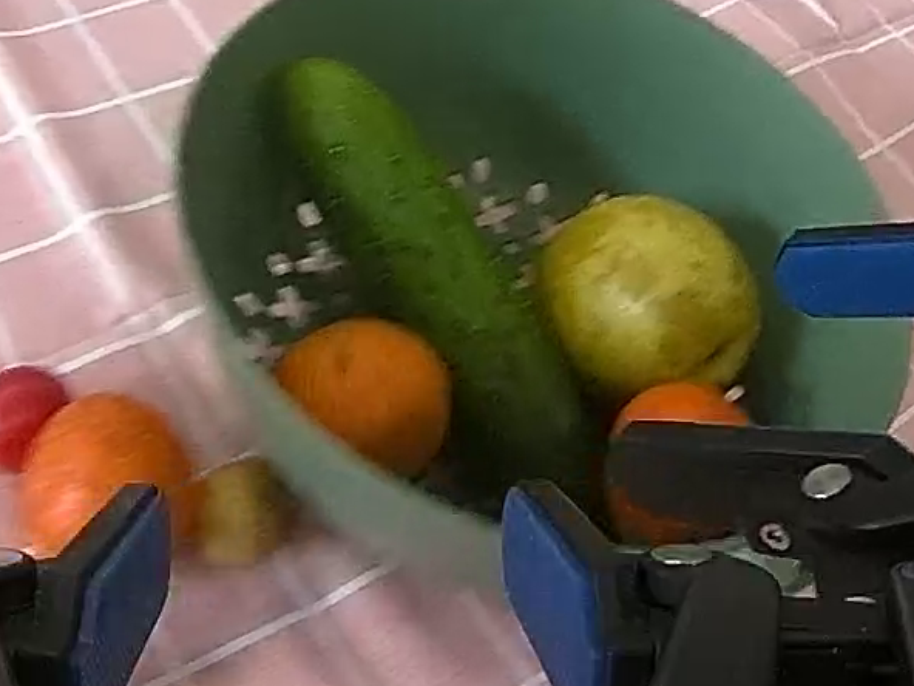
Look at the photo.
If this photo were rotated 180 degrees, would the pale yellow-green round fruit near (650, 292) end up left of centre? yes
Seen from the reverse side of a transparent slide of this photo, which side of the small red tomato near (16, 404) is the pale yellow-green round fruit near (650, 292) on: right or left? left
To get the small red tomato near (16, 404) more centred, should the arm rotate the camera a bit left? yes
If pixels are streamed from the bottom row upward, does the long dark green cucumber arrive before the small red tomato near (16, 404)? no
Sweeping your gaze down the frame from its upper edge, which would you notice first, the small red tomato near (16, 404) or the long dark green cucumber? the long dark green cucumber
